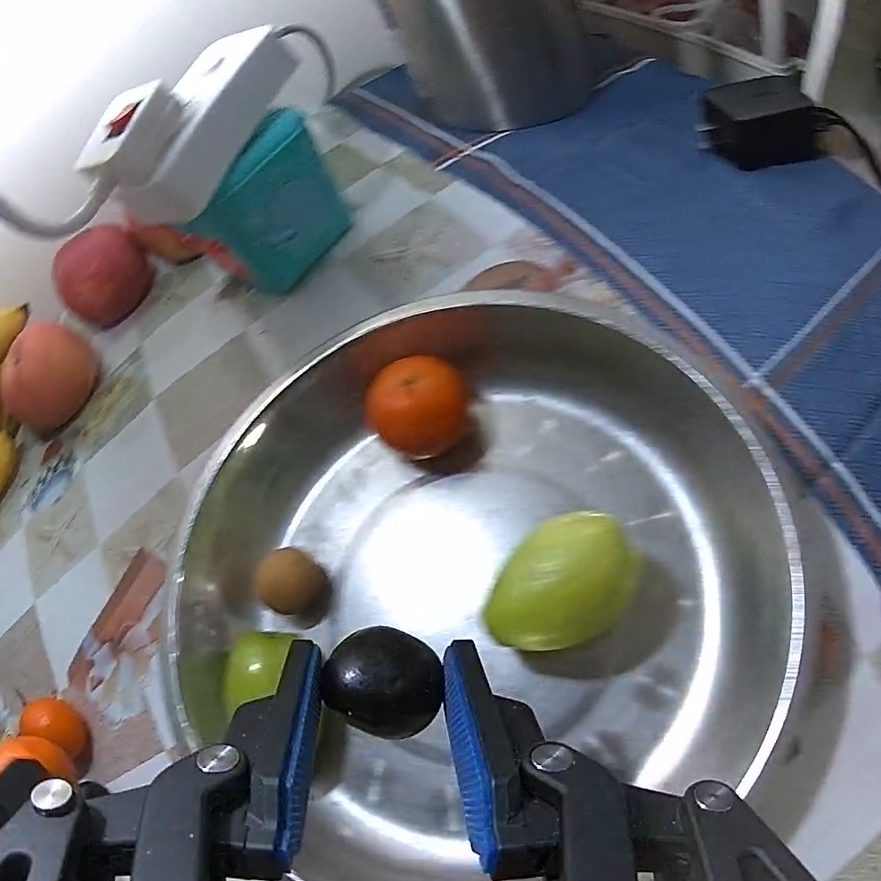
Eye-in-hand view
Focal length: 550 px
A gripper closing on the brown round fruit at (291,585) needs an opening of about 2.8 cm.
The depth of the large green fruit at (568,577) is 15.3 cm.
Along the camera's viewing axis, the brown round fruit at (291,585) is 20.7 cm out.
